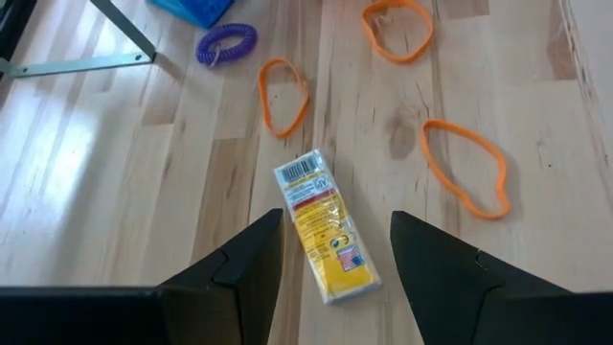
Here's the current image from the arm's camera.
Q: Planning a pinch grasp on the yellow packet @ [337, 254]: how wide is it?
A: About 3.4 centimeters.
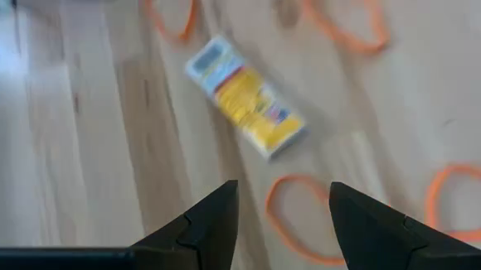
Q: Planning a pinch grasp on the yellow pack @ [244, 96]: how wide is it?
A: About 3.7 centimeters.
